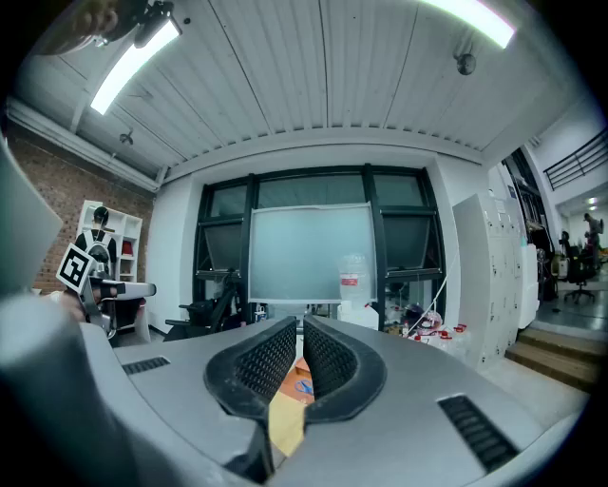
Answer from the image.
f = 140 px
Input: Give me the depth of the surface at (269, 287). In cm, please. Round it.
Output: Around 179 cm.
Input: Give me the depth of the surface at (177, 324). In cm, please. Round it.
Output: Around 88 cm.
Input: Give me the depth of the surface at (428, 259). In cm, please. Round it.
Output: Around 162 cm.
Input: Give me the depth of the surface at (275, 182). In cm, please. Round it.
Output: Around 206 cm.
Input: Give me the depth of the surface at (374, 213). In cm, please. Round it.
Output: Around 162 cm.
